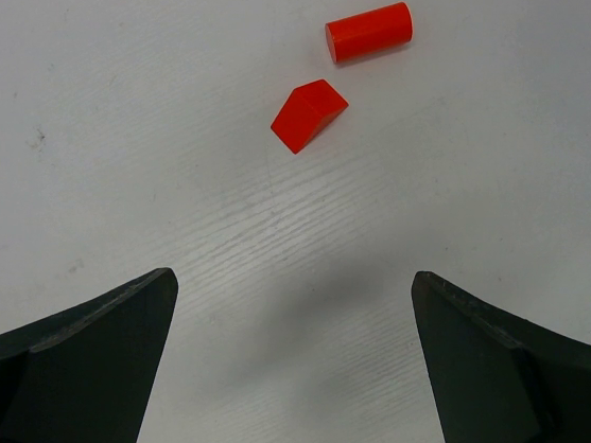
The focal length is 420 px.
**Looking at this photo, which direction (right or left) should the gripper shift to avoid the red cylinder? Return JSON.**
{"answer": "left"}

**Is the small red block seen at 314,104 located within 3.8cm of the gripper's pointing line? Return JSON.**
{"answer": true}

**If the red cylinder were slid to the small red block seen at 314,104, which way would it move in the image, down or up? Return JSON.**
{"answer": "down"}

